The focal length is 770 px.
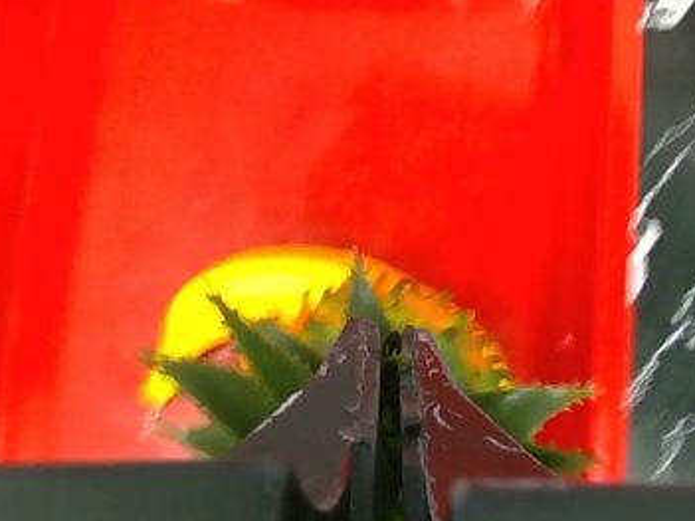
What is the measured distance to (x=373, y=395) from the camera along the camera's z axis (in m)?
0.105

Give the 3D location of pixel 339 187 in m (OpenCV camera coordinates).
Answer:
(-0.003, -0.036, 0.377)

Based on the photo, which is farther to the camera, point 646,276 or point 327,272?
point 646,276

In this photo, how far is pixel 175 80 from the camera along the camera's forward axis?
1.278ft

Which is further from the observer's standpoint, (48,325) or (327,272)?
(48,325)

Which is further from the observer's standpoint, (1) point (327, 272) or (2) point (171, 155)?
(2) point (171, 155)

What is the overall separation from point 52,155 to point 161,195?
2.26 inches

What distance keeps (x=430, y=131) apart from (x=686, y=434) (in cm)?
18.9

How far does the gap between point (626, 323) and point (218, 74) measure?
9.04 inches

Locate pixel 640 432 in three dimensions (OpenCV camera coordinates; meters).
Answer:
(0.138, 0.081, 0.355)

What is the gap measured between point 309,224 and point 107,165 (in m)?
0.104

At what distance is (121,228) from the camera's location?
38.3 cm

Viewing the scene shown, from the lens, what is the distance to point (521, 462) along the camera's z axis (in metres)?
0.083

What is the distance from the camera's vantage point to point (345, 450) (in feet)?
0.283

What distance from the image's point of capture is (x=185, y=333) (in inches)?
13.78

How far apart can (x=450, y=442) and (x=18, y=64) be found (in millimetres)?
345

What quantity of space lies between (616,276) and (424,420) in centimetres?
21.8

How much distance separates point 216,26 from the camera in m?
0.391

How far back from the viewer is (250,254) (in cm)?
35.2

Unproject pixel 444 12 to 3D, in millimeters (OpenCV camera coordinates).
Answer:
(49, -124, 382)

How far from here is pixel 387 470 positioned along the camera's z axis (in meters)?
0.091
